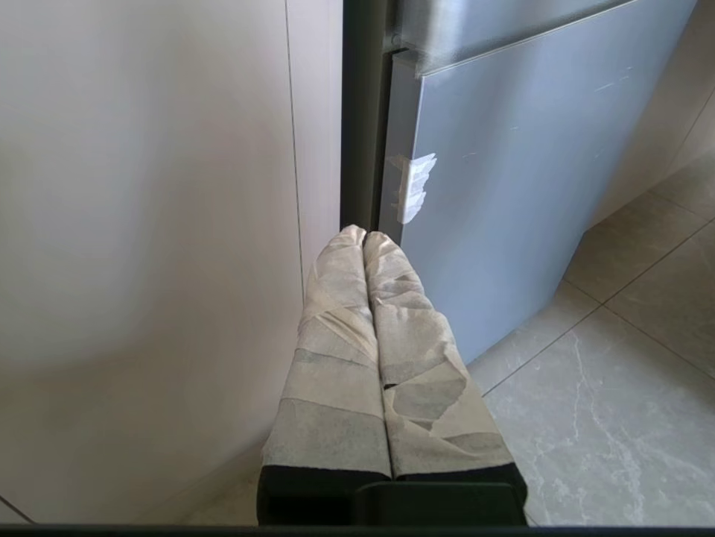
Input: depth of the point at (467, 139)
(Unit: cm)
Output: 62.1 cm
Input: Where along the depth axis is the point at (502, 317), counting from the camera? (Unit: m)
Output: 1.119 m
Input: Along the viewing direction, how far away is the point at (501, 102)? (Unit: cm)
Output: 62.3 cm
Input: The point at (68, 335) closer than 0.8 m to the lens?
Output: yep
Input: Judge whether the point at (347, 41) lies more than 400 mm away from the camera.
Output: yep
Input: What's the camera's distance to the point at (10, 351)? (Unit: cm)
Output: 47.2 cm
